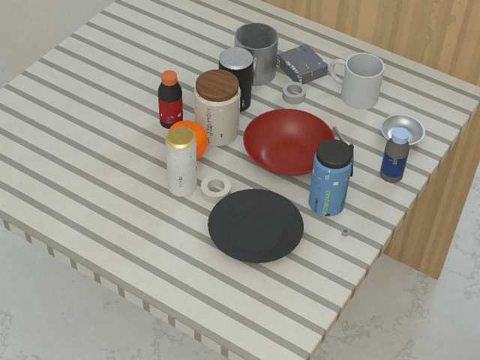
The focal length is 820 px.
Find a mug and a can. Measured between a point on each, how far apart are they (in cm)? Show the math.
Mug: pixel (357, 85), depth ~ 163.9 cm
Can: pixel (181, 161), depth ~ 143.6 cm
Gap across the image ~ 37.0 cm
Depth gap = 163.9 - 143.6 = 20.3 cm
Total distance = sqrt(gap across the image**2 + depth gap**2) = sqrt(37.0**2 + 20.3**2) = 42.2 cm
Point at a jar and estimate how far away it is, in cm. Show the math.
Location: (330, 177)
Opposite edges: (312, 175), (348, 180)
Apparent span = sqrt((348 - 312)**2 + (180 - 175)**2) = 36 px
True span ~ 6.3 cm
Distance = focal length * true span / apparent span = 820 * 6.3 / 36 = 143.5 cm
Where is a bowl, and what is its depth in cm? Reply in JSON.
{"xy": [286, 141], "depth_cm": 160.9}
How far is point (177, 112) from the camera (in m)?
1.602
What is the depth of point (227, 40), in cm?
182.6
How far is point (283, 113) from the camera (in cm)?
161.2
